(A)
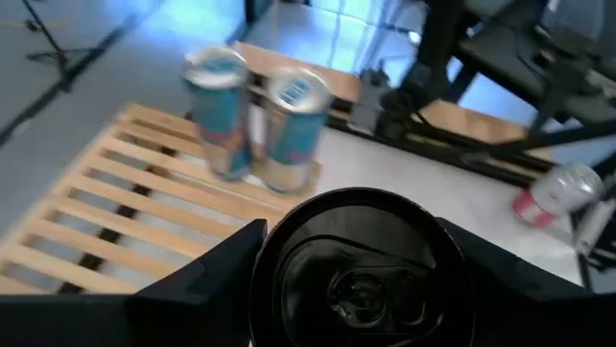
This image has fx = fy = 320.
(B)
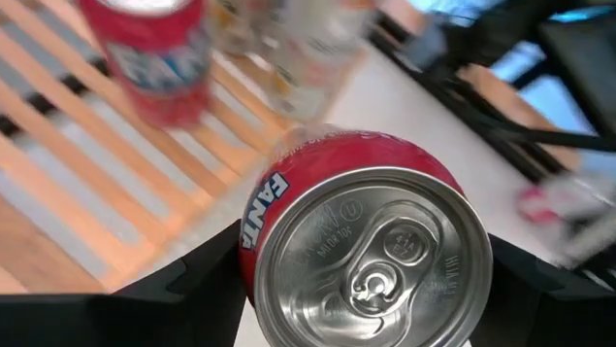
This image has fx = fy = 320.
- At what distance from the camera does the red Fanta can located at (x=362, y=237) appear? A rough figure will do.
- Roughly 0.07 meters.
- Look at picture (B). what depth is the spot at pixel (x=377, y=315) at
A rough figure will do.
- 0.08 meters or so.
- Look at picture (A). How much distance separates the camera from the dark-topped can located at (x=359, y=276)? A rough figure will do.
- It's roughly 0.08 meters from the lens.
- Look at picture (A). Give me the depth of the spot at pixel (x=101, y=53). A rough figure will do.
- It's about 1.93 meters away.
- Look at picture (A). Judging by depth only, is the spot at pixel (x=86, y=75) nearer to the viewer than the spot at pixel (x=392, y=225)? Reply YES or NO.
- NO.
